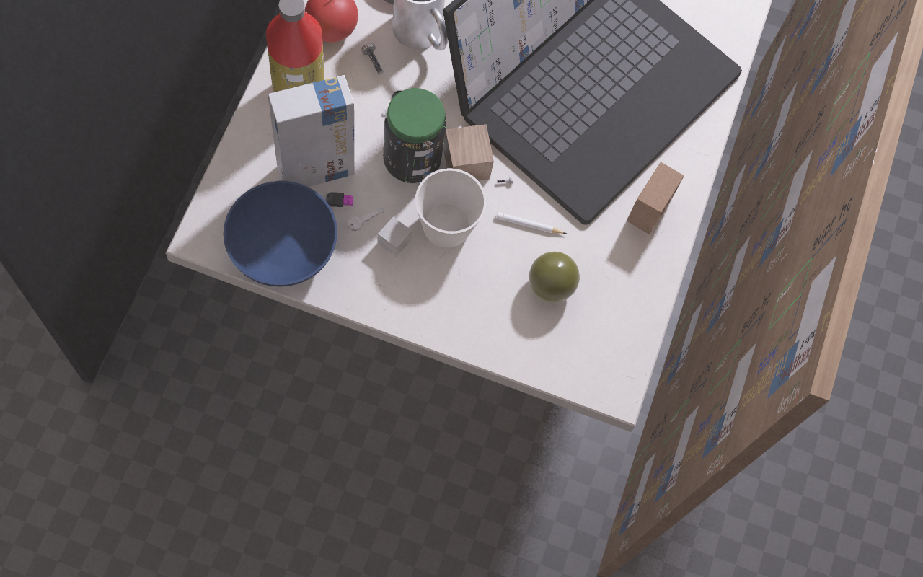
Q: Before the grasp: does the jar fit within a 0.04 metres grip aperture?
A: no
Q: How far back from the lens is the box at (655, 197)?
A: 1.63 metres
